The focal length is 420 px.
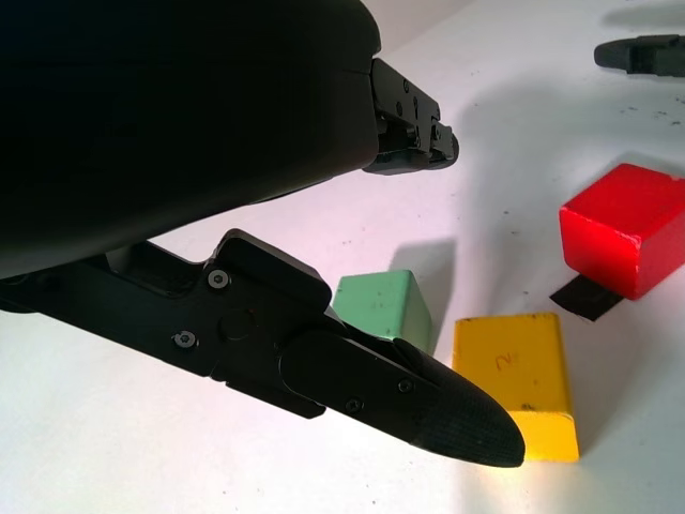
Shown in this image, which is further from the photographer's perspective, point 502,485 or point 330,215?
point 330,215

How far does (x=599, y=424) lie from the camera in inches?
7.80

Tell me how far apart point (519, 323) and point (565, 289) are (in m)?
0.080

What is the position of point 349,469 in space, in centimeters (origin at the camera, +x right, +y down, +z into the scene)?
(0.4, 11.9, 23.2)

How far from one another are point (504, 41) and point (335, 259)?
1.065ft

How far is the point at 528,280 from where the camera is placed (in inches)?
10.45

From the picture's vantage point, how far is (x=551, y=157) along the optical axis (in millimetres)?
326

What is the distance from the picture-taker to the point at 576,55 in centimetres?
39.5

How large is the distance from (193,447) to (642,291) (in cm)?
29.2

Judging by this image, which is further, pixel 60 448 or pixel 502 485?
pixel 60 448

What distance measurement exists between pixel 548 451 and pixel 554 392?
42 mm

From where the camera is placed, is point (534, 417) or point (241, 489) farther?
point (241, 489)

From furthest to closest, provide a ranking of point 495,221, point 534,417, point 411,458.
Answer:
1. point 495,221
2. point 411,458
3. point 534,417

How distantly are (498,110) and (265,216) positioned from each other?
246mm

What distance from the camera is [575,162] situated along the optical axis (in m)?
0.314

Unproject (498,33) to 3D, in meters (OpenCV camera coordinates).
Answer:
(0.180, -0.255, 0.481)

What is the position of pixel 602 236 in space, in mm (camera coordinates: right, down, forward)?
(134, -10, 215)

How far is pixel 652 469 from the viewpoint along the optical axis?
0.588ft

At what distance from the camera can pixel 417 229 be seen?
33.4cm

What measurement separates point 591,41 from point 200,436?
487 mm

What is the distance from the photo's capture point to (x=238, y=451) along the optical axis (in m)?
0.269

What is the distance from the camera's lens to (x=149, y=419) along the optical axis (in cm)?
31.7

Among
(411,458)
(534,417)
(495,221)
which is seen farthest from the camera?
(495,221)
